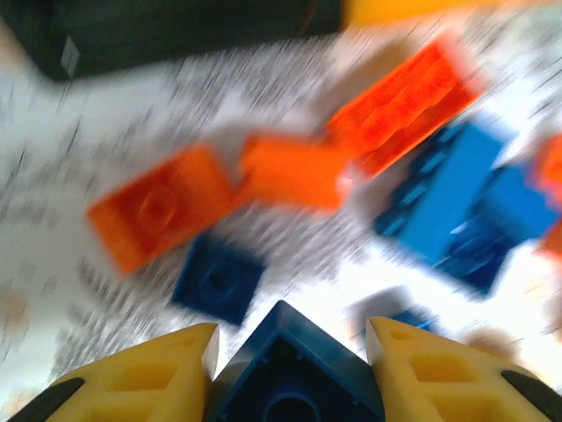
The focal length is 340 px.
the surface at x=0, y=190 range from camera:
15.5 cm
the surface at x=421, y=90 distance from the surface at x=0, y=190:
19.4 cm
the surface at x=377, y=272 depth:
16.8 cm
the surface at x=459, y=258 depth from viewpoint:
14.8 cm
the surface at x=3, y=141 z distance from camera:
15.5 cm
the surface at x=75, y=149 depth value:
15.7 cm
real distance the surface at x=3, y=141 to the surface at x=371, y=203:
17.4 cm
